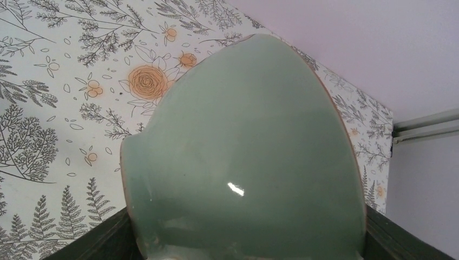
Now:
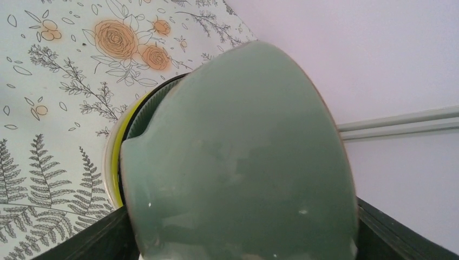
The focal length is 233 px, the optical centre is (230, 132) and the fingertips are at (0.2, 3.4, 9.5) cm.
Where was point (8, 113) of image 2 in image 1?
[69, 163]
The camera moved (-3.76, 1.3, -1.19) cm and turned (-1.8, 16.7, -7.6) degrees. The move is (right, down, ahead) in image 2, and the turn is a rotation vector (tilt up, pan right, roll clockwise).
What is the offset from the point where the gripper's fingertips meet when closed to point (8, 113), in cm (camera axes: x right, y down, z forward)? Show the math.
Same point in image 1: (69, 163)
Lens distortion: small
Without the rotation = (69, 163) rotated by (1.8, -16.7, 7.6) degrees = (-64, 130)
Disparity in x = -64 - 8 = -72 px
Pixels from centre = -64 - 230 = -294 px
Depth = (focal length * move right - pixels from centre * move ahead) / disparity = (233 * (-3.76) - (-294) * (-1.19)) / (-72) = (-876.08 - 349.86) / (-72) = -1225.94 / (-72) = 17.0 cm
Right of the camera ≈ -16.4 cm
Down from the camera ≈ -1.4 cm
Offset = (right, down, depth) - fingertips = (-16.4, -1.4, 17.0) - (0.2, 3.4, 9.5) = (-16.6, -4.8, 7.5) cm
Between the fingers? no
